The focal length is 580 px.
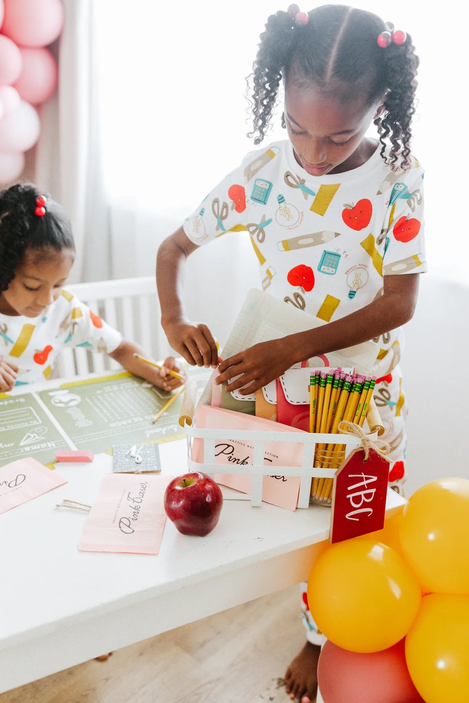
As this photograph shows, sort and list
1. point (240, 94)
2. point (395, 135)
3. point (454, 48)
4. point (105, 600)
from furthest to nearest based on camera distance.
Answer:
point (240, 94), point (454, 48), point (395, 135), point (105, 600)

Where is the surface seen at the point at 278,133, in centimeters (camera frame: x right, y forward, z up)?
(13, 174, 66)

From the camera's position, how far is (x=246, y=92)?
0.97 meters

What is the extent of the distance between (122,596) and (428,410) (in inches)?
46.9

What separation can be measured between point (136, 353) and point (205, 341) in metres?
0.53

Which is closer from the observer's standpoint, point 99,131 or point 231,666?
point 231,666

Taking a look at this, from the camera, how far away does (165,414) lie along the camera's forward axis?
119cm

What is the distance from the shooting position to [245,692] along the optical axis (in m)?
1.39

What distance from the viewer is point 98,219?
8.18 feet

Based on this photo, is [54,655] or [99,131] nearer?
[54,655]

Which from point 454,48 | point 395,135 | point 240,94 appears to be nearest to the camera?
point 395,135

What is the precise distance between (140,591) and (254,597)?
0.70ft

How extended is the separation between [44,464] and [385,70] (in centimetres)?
81

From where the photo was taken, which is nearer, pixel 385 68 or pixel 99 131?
pixel 385 68

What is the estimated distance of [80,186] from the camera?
237 cm

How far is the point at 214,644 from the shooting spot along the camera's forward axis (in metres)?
1.52

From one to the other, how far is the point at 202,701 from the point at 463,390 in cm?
102

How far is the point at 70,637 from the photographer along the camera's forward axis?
710 mm

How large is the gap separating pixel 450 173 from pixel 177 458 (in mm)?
994

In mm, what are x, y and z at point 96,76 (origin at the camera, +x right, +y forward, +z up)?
(-562, 2329, 1117)

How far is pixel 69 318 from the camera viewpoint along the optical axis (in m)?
1.61

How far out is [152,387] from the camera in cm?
133

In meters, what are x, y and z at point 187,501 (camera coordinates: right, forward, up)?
(-0.06, 0.77, -0.20)
